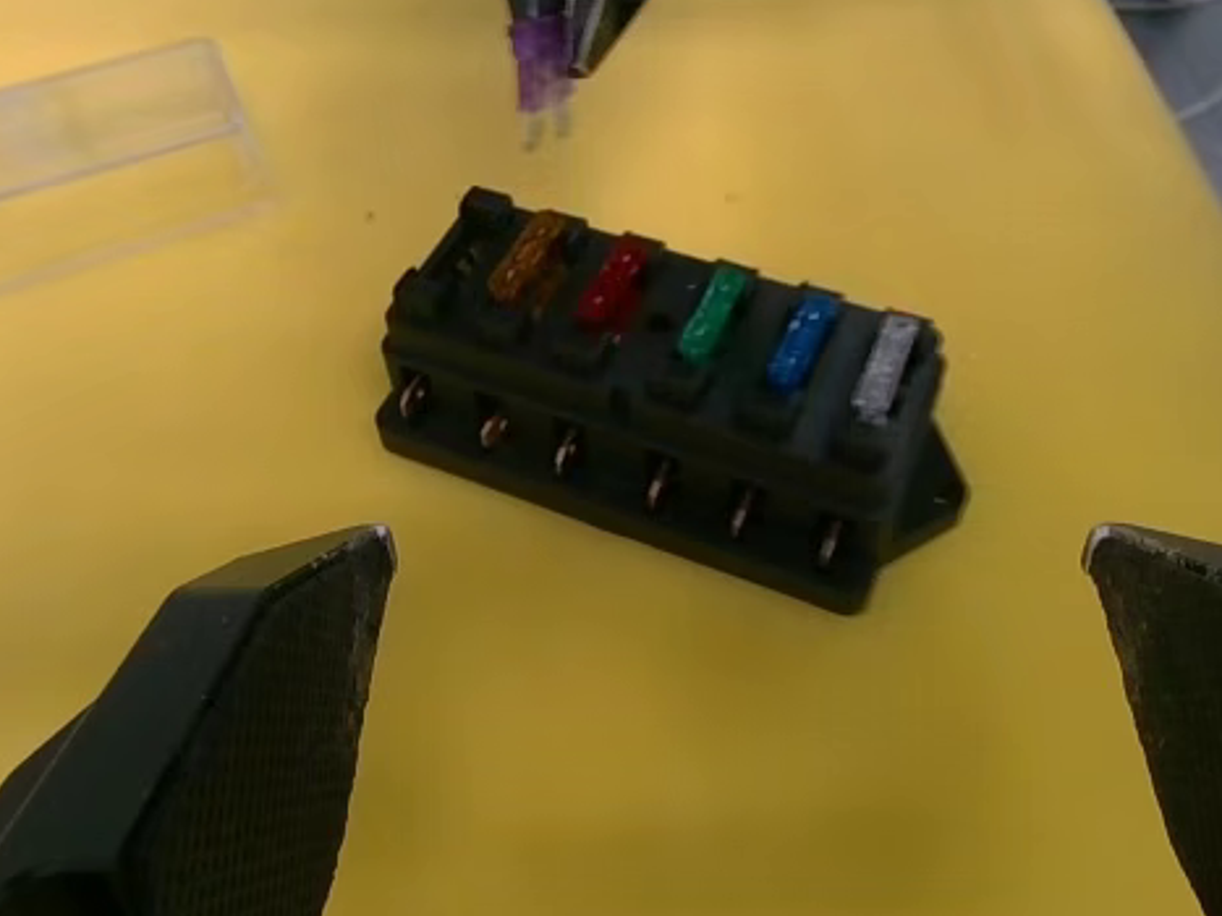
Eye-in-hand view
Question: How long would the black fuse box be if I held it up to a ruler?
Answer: About 0.105 m.

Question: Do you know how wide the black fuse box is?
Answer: Something like 0.049 m.

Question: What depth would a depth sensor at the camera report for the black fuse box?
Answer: Depth: 0.171 m.

